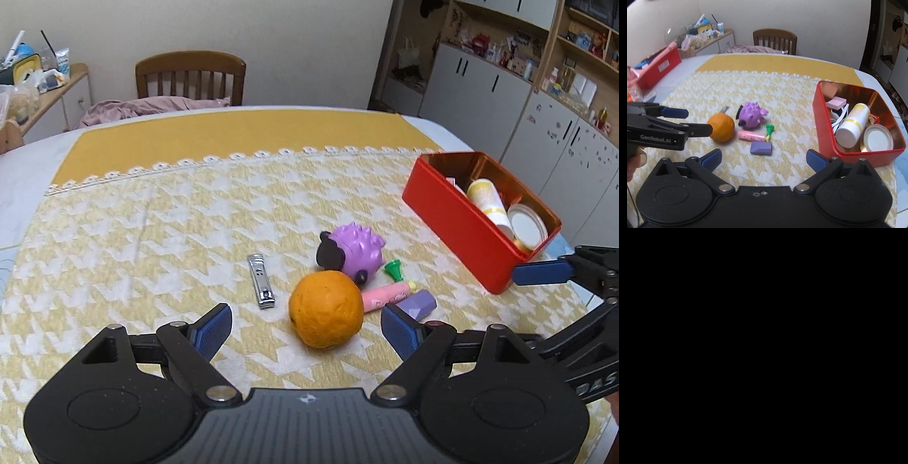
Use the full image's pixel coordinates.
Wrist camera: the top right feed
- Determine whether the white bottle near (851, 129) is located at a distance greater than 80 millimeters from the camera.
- Yes
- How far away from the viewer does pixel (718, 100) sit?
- 334 millimeters
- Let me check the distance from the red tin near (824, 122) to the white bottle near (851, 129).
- 51 millimeters
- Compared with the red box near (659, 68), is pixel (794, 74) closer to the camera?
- Yes
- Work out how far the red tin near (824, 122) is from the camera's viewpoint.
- 211 millimeters
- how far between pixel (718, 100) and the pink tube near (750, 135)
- 161 millimeters
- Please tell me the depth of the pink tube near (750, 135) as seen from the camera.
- 237 millimeters
